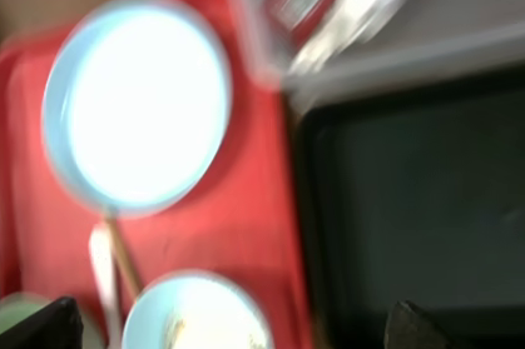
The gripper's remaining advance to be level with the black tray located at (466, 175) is 19 cm.
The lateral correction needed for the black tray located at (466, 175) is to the right.
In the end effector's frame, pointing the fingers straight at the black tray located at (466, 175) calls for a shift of 16 cm to the right and 5 cm down.
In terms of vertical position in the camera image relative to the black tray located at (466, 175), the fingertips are further down.
